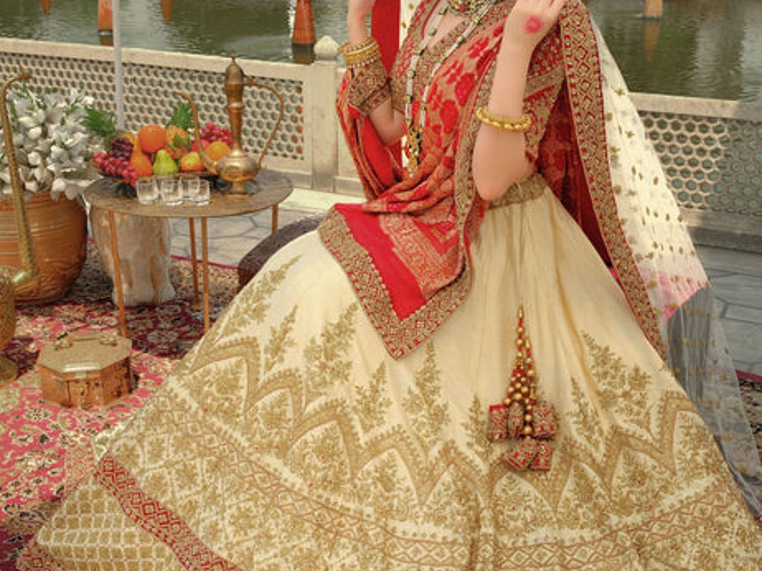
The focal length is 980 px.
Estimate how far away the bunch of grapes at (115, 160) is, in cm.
434.4
